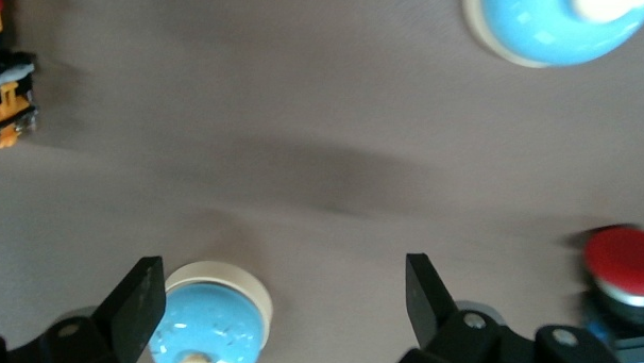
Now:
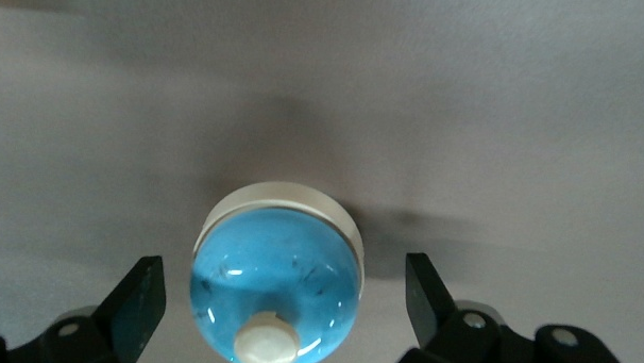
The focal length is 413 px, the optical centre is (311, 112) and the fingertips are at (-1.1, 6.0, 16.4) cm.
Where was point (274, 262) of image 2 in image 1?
[203, 322]
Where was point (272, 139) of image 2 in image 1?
[213, 236]
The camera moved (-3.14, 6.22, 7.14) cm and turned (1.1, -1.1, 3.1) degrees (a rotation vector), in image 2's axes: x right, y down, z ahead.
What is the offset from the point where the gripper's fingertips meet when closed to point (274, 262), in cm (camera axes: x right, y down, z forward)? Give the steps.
Match in image 1: (203, 322)
Lens distortion: small
Corrected for the turn = (203, 322) rotated by (-1.1, 1.1, -3.1) degrees = (222, 336)
Parallax in y = 336 - 262 = 74 px
Pixels from centre = 336 - 112 = 224 px
Depth = (focal length × move down - pixels from centre × move ahead) / parallax = (413 × 6.22 - 224 × 7.14) / 74 = (2568.86 - 1599.36) / 74 = 969.5 / 74 = 13.1 cm
Right of the camera = (x - centre x) × depth / focal length = (274 - 311) × 13.1 / 413 = -1.2 cm
Down from the camera = (y - centre y) × depth / focal length = (262 - 112) × 13.1 / 413 = 4.8 cm
Offset = (right, down, depth) - fingertips = (-1.2, 4.8, 13.1) - (-1.1, 6.0, 16.4) = (-0.1, -1.2, -3.3) cm
Is that point where the fingertips would close? maybe
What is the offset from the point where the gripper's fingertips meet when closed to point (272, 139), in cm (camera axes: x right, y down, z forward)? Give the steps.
Match in image 1: (213, 236)
Lens distortion: small
Corrected for the turn = (213, 236) rotated by (-1.1, 1.1, -3.1) degrees = (228, 249)
Parallax in y = 249 - 139 = 110 px
Pixels from centre = 249 - 112 = 137 px
Depth = (focal length × move down - pixels from centre × move ahead) / parallax = (413 × 6.22 - 137 × 7.14) / 110 = (2568.86 - 978.18) / 110 = 1590.68 / 110 = 14.5 cm
Right of the camera = (x - centre x) × depth / focal length = (272 - 311) × 14.5 / 413 = -1.4 cm
Down from the camera = (y - centre y) × depth / focal length = (139 - 112) × 14.5 / 413 = 0.9 cm
Offset = (right, down, depth) - fingertips = (-1.4, 0.9, 14.5) - (-1.1, 6.0, 16.4) = (-0.3, -5.1, -1.9) cm
Is that point where the fingertips would close? no
